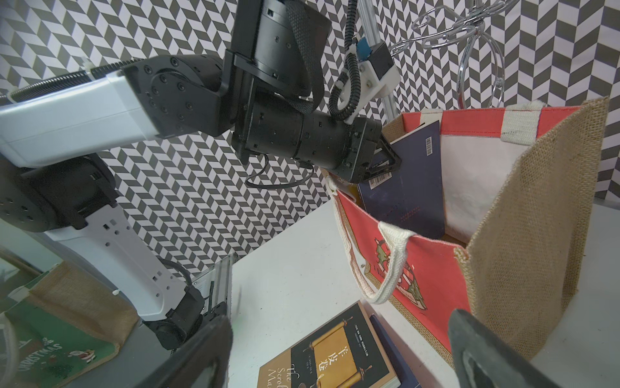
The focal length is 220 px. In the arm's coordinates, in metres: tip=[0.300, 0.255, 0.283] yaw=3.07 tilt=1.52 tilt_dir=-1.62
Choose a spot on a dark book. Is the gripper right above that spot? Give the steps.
Dark book: at (409, 194)
Where the gripper would land: below the image
Error right in the image ≈ 0.100 m
Error up in the image ≈ 0.243 m
Image right, in the arm's axes = (cos(yaw), sin(yaw)) = (cos(3.07), sin(3.07)) = (-0.997, 0.072)
Image up, in the arm's axes = (-sin(yaw), cos(yaw)) = (-0.072, -0.997)
Move = error right * image right + error up * image up = 0.100 * (-0.997, 0.072) + 0.243 * (-0.072, -0.997) = (-0.117, -0.235) m
New position = tip + move = (0.300, 0.255) + (-0.117, -0.235) = (0.183, 0.020) m
Length of the move = sqrt((-0.117)^2 + (-0.235)^2) = 0.263 m
Lined up (within 0.02 m)? 0.263 >= 0.02, so no
